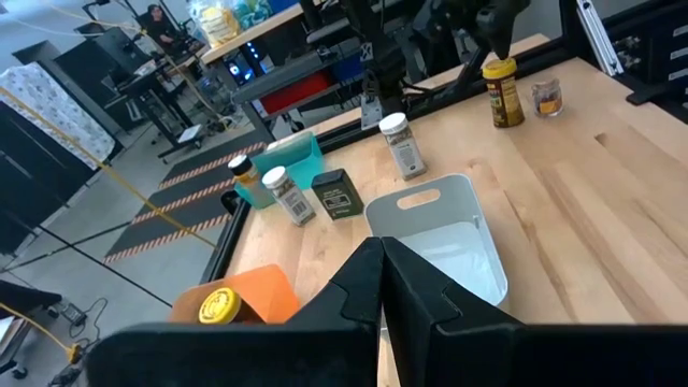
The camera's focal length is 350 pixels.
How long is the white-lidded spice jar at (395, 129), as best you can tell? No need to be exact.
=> 112 mm.
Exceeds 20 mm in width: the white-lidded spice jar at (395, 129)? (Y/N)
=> Y
